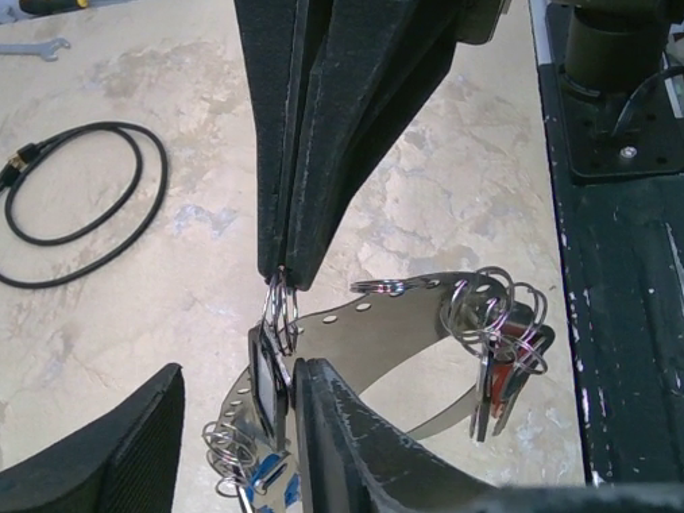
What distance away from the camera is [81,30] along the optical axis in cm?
68.4

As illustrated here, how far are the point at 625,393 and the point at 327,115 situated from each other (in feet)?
0.944

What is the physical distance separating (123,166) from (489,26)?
441 mm

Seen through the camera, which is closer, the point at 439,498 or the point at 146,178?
the point at 439,498

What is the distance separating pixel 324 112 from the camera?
121mm

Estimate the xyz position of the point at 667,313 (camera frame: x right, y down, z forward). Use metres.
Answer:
(0.188, 0.034, 0.357)

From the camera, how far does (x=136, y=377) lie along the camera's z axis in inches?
15.52

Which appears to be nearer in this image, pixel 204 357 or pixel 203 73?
pixel 204 357

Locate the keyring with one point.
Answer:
(377, 334)

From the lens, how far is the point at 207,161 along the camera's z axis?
0.508 metres

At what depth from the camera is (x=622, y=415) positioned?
1.083 ft

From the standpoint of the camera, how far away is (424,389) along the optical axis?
358mm

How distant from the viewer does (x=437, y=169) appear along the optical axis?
0.456 meters

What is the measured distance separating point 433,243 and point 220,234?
165 millimetres

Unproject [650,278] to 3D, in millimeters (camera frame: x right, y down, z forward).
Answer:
(185, 14, 371)

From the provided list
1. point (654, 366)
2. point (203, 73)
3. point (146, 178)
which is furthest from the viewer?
point (203, 73)

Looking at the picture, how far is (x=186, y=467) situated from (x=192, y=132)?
0.310 m

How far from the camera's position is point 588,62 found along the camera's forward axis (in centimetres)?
42.2

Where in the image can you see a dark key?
(267, 389)
